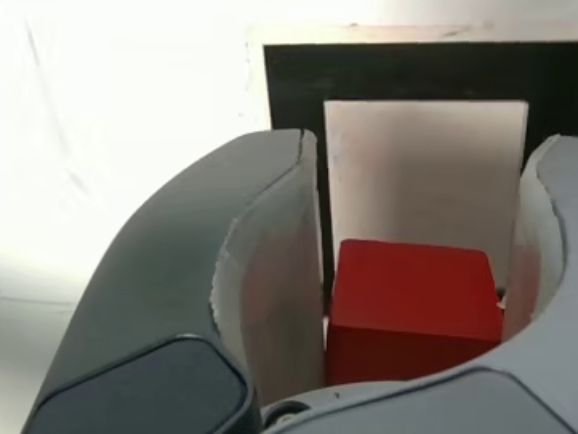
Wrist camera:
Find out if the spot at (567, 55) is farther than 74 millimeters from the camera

Yes.

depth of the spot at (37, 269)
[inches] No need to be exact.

Depth: 10 inches.

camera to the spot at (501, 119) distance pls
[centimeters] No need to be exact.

About 19 centimeters from the camera.

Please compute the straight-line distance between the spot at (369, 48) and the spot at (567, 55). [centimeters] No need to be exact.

Best guess: 6 centimeters.

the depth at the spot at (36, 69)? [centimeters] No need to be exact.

About 21 centimeters from the camera.

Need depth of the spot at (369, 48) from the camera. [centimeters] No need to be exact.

About 18 centimeters from the camera.

